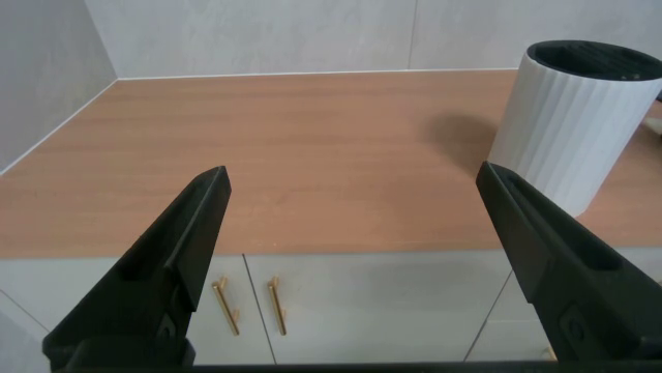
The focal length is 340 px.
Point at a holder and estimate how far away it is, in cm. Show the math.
Location: (569, 124)
Opposite edges: (517, 76), (626, 144)
Apparent size = √((626 − 517)² + (144 − 76)²) = 128 px
Physical size ≈ 14.9 cm
Distance from the camera = focal length × physical size ÷ apparent size = 340 × 14.9 ÷ 128 = 39.6 cm
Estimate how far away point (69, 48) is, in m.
0.748
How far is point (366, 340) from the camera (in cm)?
66.3
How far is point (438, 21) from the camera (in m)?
0.832
